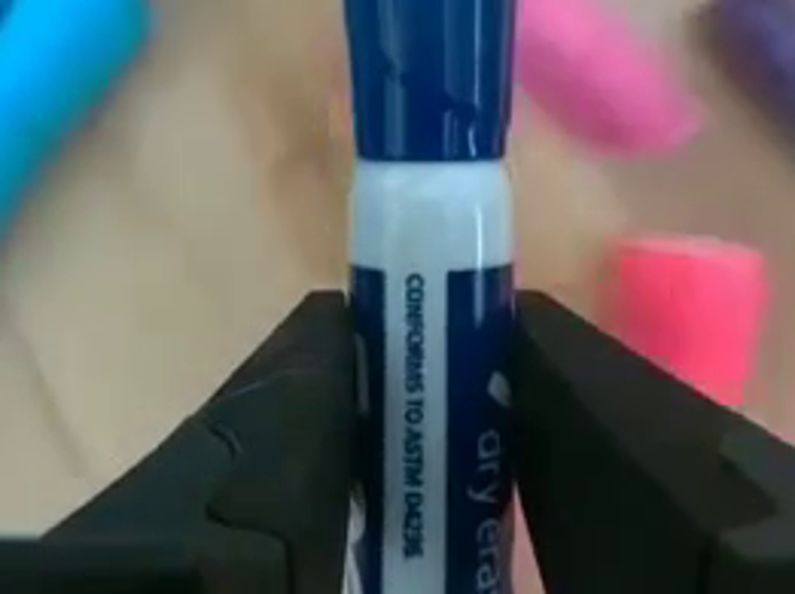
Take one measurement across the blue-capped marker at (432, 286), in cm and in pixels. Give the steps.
Physical size ≈ 1.5 cm
Endpoints: (351, 286), (513, 286)
Apparent size = 513 - 351 = 162 px
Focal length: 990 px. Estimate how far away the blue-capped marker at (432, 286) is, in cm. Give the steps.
Distance from the camera = focal length · physical size / apparent size = 990 · 1.5 / 162 = 9.2 cm
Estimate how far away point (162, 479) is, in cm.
6.5
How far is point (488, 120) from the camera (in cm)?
9.5
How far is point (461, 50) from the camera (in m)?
0.093
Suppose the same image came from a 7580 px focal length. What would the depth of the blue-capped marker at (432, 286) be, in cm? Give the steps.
Distance from the camera = focal length · physical size / apparent size = 7580 · 1.5 / 162 = 70.2 cm
